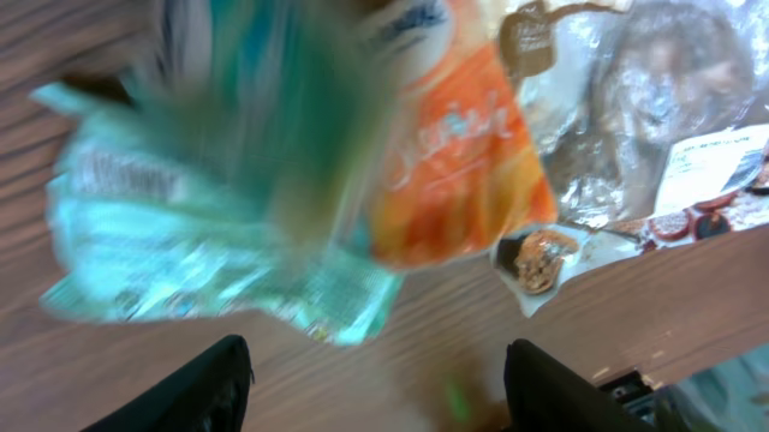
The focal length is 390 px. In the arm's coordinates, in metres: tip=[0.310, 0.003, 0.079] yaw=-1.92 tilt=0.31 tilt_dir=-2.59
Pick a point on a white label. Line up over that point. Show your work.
White label: at (714, 161)
Spot straight below the gripper: (333, 186)
Gap right in the image ≈ 0.154 m
Gap up in the image ≈ 0.009 m
Image right, in the arm's axes = (cos(yaw), sin(yaw)) = (cos(-1.92), sin(-1.92)) = (-0.342, -0.940)
Image up, in the arm's axes = (-sin(yaw), cos(yaw)) = (0.940, -0.342)
Move = gap right · image right + gap up · image up = 0.154 · (-0.342, -0.940) + 0.009 · (0.940, -0.342) = (-0.044, -0.148) m
Goal = tip + move = (0.310, 0.003) + (-0.044, -0.148) = (0.266, -0.145) m
Length of the move = √((-0.044)² + (-0.148)²) = 0.154 m
Lined up before the move (within 0.02 m)? 0.154 ≥ 0.02, so no
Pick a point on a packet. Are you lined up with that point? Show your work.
Packet: at (460, 187)
Spot straight below the gripper: (333, 186)
Gap right in the image ≈ 0.031 m
Gap up in the image ≈ 0.026 m
Image right, in the arm's axes = (cos(yaw), sin(yaw)) = (cos(-1.92), sin(-1.92)) = (-0.342, -0.940)
Image up, in the arm's axes = (-sin(yaw), cos(yaw)) = (0.940, -0.342)
Move = gap right · image right + gap up · image up = 0.031 · (-0.342, -0.940) + 0.026 · (0.940, -0.342) = (0.014, -0.038) m
Goal = tip + move = (0.310, 0.003) + (0.014, -0.038) = (0.324, -0.035) m
Length of the move = √(0.014² + (-0.038)²) = 0.040 m
Lined up (within 0.02 m)? 0.040 ≥ 0.02, so no
